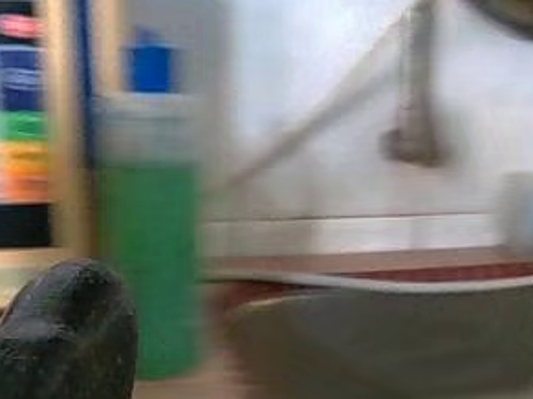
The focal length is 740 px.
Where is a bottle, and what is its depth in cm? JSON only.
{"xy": [149, 187], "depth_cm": 42.8}
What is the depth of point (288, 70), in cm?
69.0
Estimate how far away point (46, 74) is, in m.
0.471
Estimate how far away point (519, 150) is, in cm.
76.9
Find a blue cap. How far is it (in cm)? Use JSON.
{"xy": [149, 59], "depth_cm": 42.4}
